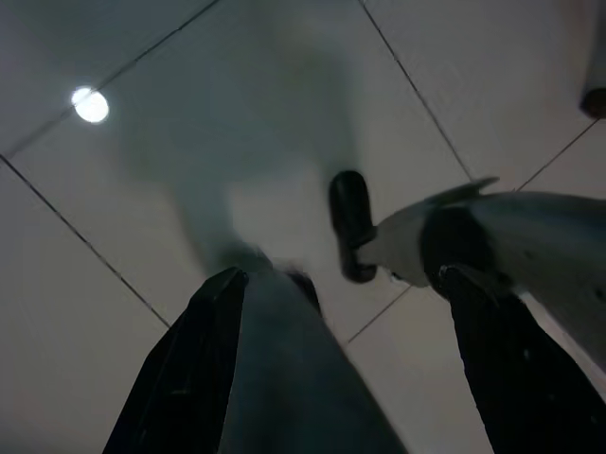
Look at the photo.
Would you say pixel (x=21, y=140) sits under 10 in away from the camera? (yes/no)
no
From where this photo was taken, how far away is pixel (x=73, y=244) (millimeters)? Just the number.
543
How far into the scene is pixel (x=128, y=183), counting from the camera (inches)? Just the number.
21.7
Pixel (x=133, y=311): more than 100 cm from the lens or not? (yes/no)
no
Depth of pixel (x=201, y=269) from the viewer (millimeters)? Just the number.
586
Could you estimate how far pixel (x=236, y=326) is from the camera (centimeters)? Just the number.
10.2
